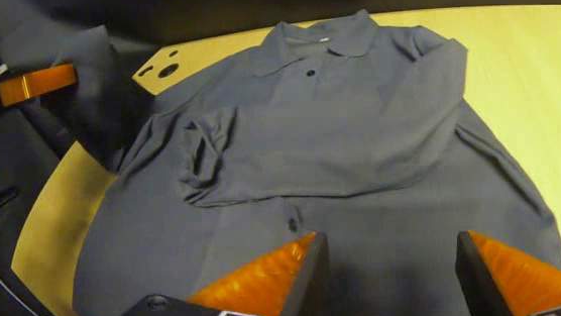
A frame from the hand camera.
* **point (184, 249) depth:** 32.4cm
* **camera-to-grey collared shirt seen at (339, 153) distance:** 31.4cm
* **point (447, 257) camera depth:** 21.8cm
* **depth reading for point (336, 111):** 38.6cm
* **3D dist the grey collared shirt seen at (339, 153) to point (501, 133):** 16.8cm
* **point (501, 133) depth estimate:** 26.7cm
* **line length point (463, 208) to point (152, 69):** 74.2cm
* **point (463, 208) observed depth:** 23.9cm
